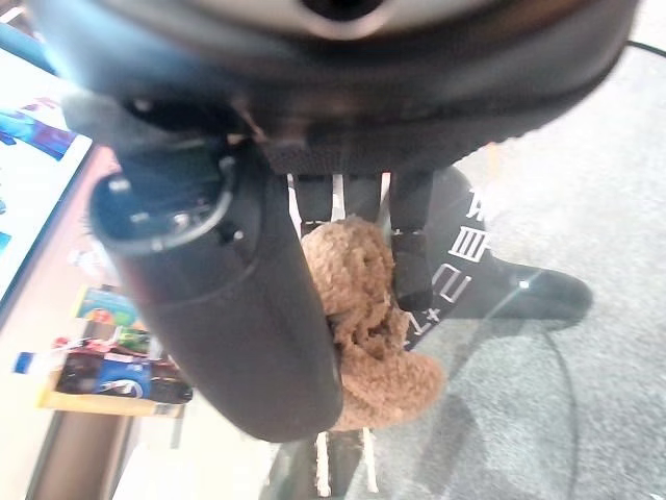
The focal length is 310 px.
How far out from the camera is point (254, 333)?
0.064 m

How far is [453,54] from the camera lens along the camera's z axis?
4.3cm

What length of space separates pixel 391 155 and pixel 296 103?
0.075ft

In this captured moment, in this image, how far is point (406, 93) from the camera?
0.152 ft

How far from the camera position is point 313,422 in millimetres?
87

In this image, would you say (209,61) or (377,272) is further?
(377,272)

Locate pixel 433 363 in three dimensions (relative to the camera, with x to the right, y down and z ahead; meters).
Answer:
(0.036, 0.037, 0.111)

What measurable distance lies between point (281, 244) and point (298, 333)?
2.1 centimetres

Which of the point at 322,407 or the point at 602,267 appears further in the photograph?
the point at 602,267

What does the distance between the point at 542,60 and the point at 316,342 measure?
6.7 centimetres

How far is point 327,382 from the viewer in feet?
0.268

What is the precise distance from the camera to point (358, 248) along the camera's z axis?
0.319 feet

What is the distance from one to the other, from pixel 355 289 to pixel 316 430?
42 mm

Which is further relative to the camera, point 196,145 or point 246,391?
point 246,391

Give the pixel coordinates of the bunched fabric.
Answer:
(364, 314)

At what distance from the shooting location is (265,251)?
0.061m

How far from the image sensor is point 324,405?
0.277ft

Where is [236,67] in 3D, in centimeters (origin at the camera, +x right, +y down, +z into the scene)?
(-1.3, -2.6, 4.3)
